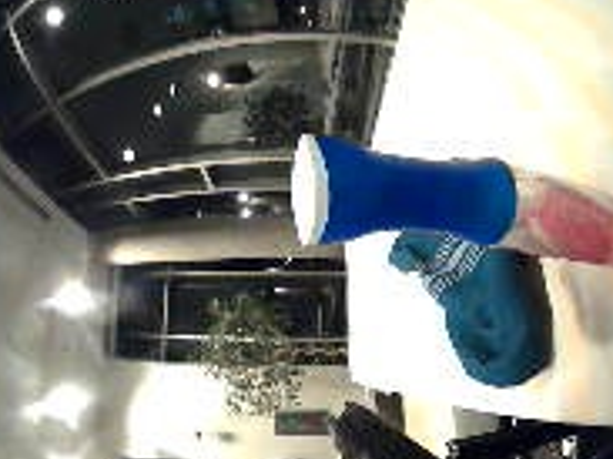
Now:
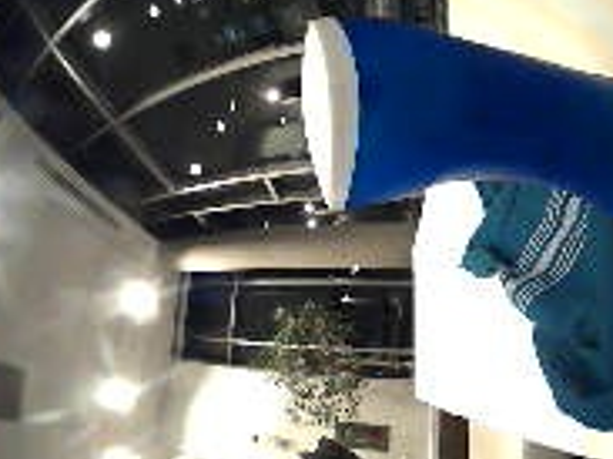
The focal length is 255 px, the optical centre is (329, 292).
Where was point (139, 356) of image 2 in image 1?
[73, 357]
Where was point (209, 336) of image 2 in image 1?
[142, 332]
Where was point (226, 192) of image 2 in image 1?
[160, 180]
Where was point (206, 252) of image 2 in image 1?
[135, 243]
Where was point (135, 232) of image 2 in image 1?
[64, 223]
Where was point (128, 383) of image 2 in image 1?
[67, 386]
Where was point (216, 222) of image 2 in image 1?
[146, 211]
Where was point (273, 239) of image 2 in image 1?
[203, 228]
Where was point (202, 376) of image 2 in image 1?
[139, 375]
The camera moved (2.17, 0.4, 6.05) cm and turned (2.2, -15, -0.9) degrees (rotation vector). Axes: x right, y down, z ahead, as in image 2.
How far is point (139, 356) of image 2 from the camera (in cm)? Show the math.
In image 1: (73, 357)
Lens distortion: too large to triangulate
Depth by eye ≈ 275.4 cm
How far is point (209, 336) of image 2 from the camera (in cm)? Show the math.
In image 1: (142, 332)
Lens distortion: too large to triangulate
Depth by eye ≈ 340.2 cm
